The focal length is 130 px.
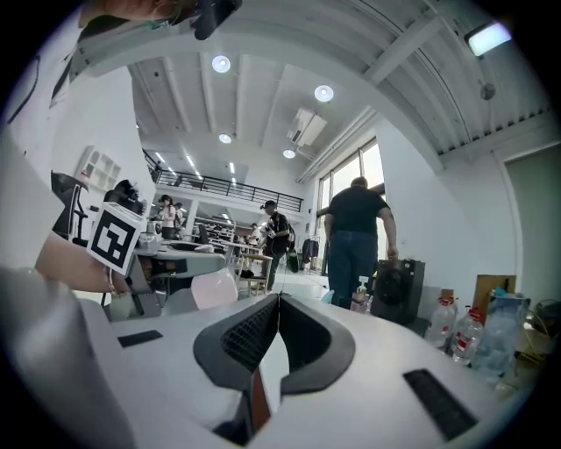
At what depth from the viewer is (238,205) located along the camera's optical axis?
5882mm

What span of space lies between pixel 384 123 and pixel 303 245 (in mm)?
5057

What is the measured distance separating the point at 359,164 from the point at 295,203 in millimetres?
3733

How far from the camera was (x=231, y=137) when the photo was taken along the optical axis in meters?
5.912

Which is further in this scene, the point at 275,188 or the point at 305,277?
the point at 275,188

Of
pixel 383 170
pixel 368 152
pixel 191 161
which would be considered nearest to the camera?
pixel 383 170

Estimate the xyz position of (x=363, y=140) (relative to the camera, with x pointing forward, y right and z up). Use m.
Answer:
(3.465, 2.717, 2.822)

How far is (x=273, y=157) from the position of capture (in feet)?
21.549

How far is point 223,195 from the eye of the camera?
18.682ft

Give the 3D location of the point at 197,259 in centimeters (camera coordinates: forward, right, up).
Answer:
(16.3, -11.5, -4.5)

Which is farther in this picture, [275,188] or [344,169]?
[275,188]

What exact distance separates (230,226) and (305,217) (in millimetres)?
3642

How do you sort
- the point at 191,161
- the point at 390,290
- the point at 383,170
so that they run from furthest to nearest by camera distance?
the point at 191,161
the point at 383,170
the point at 390,290

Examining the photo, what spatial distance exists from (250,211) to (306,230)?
2.767m

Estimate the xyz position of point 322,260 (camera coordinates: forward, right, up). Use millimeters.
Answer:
(4941, 1626, -1335)

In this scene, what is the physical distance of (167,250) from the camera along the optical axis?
14.8 cm

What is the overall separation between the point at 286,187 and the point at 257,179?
154.9 centimetres

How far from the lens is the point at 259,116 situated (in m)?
4.672

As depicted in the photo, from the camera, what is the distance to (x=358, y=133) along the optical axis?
344.3cm

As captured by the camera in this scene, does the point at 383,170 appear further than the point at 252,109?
No

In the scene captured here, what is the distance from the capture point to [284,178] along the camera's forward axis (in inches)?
265.28

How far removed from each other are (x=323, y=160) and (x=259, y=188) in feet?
10.659

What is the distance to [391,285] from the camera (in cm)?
147.5
